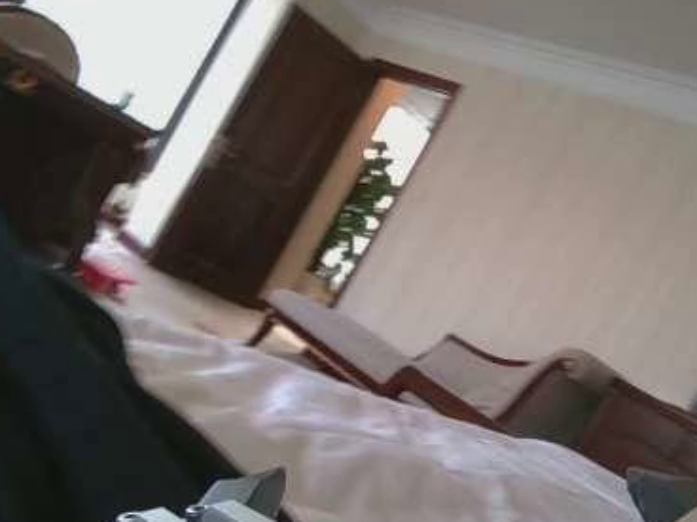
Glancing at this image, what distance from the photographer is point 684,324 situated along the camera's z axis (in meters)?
3.474

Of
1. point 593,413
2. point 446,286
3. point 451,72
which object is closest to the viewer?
point 593,413

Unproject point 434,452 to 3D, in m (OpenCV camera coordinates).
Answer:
(0.106, 0.236, 0.890)

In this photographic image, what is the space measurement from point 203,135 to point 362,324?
163.1cm

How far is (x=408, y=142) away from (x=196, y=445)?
5035 millimetres

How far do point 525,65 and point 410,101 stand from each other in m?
0.974

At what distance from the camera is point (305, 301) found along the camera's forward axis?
424.9 centimetres

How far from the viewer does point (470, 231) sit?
4.467m

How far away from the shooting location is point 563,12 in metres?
3.973

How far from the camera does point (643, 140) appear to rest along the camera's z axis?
155.90 inches

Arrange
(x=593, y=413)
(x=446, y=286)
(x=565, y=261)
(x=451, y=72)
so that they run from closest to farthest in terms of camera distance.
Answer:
(x=593, y=413) < (x=565, y=261) < (x=446, y=286) < (x=451, y=72)

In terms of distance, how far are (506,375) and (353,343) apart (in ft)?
2.624

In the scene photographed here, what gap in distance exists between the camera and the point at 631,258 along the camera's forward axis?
3767mm

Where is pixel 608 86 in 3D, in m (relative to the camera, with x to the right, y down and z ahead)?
(1.490, -1.003, 4.187)

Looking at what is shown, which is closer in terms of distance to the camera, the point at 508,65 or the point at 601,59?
the point at 601,59

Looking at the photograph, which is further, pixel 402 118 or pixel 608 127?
pixel 402 118

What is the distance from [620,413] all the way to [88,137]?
2615 mm

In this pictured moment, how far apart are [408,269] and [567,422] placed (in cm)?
163.7

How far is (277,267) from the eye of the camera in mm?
5614

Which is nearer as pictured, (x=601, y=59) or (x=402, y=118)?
(x=601, y=59)

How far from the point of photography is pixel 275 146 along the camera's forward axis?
5.277 m

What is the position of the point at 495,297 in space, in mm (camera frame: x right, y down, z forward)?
(844, 213, 4201)

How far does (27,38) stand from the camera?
14.094ft
